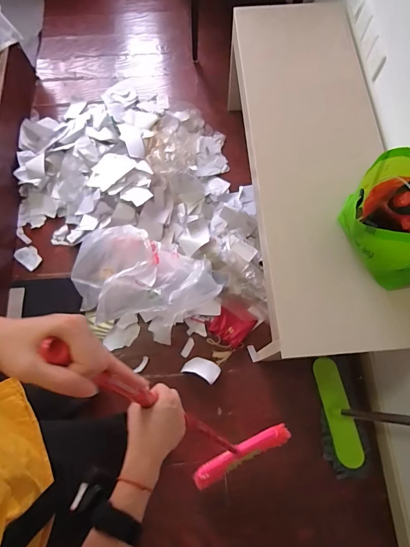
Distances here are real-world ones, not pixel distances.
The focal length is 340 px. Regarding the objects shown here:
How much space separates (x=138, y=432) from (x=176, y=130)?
1479 mm

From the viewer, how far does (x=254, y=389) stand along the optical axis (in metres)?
1.260

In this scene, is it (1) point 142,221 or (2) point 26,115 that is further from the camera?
(2) point 26,115

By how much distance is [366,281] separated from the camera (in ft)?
3.088

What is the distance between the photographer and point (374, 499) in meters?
1.177

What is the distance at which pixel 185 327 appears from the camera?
1347 mm

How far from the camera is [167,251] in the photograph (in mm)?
1327

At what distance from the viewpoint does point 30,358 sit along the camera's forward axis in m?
0.297

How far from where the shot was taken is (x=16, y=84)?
1623 millimetres

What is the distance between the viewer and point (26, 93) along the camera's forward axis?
1706 mm

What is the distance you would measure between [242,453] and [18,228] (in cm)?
129.8

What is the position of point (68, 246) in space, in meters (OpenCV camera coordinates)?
(-0.586, -0.116, 1.479)

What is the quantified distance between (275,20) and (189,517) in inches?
72.07

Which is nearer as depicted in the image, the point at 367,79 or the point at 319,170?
the point at 367,79

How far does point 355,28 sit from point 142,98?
3.328ft

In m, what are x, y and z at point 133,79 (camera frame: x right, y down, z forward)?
(-0.380, -1.031, 1.811)

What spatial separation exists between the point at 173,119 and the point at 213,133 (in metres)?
0.214

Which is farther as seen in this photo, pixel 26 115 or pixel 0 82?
pixel 26 115

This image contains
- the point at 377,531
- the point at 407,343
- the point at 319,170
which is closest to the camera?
the point at 407,343

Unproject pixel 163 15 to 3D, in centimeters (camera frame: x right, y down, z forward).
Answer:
(-23.6, -147.3, 193.8)

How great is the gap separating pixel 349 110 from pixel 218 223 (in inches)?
26.10

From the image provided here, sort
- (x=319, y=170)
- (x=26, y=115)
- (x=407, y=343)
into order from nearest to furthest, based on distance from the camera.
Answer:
(x=407, y=343)
(x=319, y=170)
(x=26, y=115)

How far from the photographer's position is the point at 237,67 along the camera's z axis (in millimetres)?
1473
